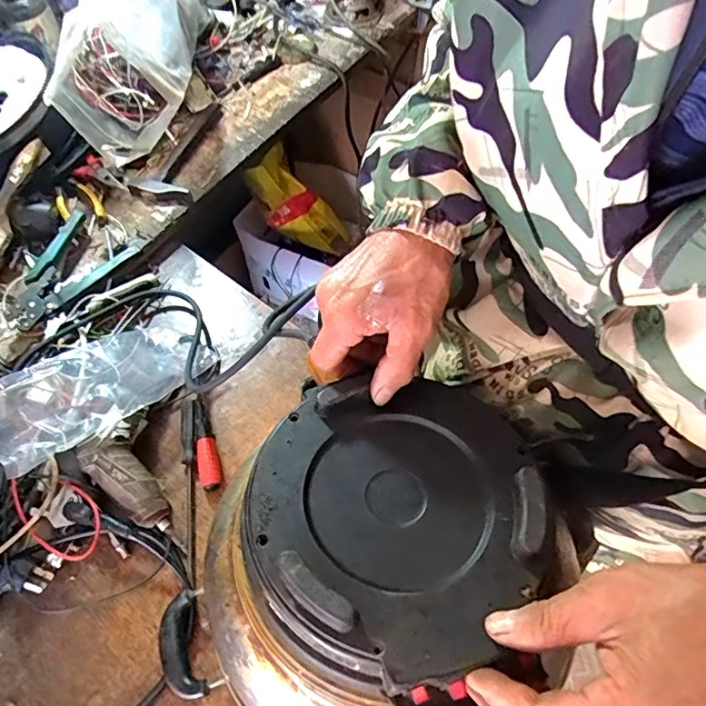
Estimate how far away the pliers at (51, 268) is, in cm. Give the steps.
Opposite edges: (15, 319), (126, 233)
Actual size across the view ≈ 18.5 cm
Size in pixels = √((126 - 15)² + (319 - 233)²) = 140 px
Focal length ≈ 510 px
Distance = focal length · actual size / size in pixels = 510 · 18.5 / 140 = 67.4 cm
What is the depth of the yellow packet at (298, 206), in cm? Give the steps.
Opposite edges: (263, 156), (341, 257)
Actual size across the view ≈ 35.1 cm
Size in pixels = √((341 - 263)² + (257 - 156)²) = 128 px
Distance = focal length · actual size / size in pixels = 510 · 35.1 / 128 = 139.9 cm
